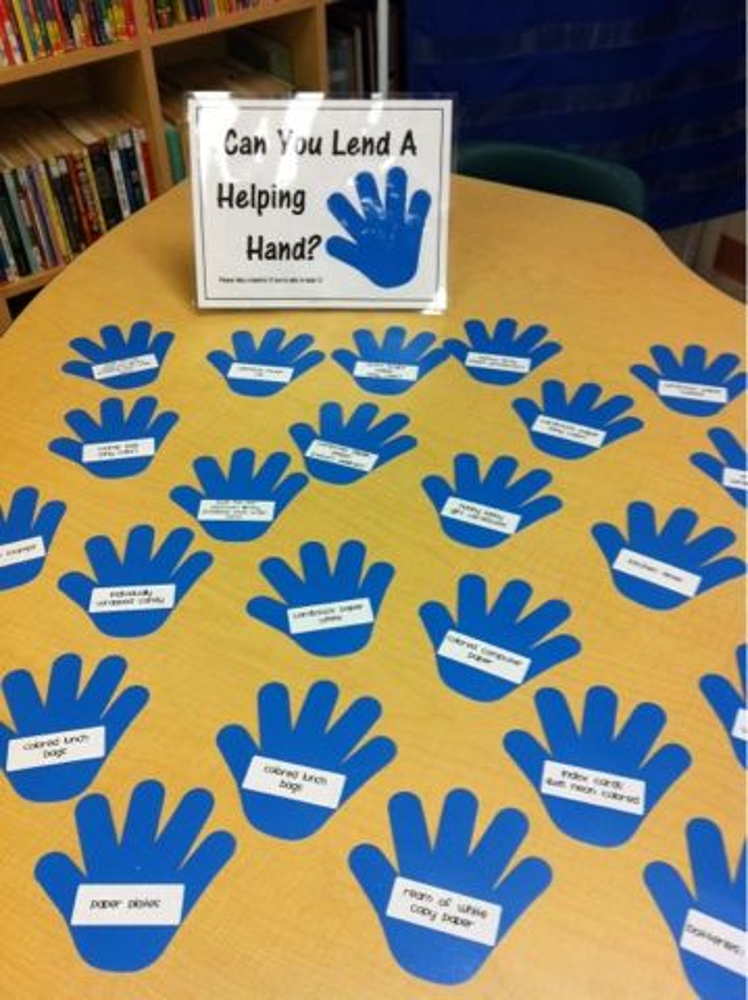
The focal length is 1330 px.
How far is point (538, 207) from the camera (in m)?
1.526
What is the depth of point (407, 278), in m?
1.325
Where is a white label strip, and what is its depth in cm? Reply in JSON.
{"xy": [444, 911], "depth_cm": 86.9}
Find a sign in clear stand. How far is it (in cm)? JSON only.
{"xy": [319, 201], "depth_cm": 130.2}
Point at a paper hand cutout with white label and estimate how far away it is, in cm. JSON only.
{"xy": [134, 876], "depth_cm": 88.3}
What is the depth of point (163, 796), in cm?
92.2
